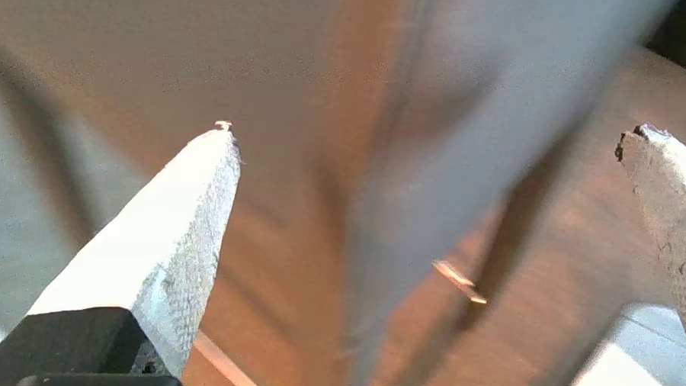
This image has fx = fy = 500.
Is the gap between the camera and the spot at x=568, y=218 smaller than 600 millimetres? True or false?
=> false
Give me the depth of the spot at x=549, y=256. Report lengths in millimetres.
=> That's 953 millimetres.
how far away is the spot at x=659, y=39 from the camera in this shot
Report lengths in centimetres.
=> Depth: 136.3 centimetres.
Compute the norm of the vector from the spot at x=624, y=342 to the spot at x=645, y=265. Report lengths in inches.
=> About 19.4 inches apart.
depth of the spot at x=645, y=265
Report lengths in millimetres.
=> Looks like 955 millimetres.
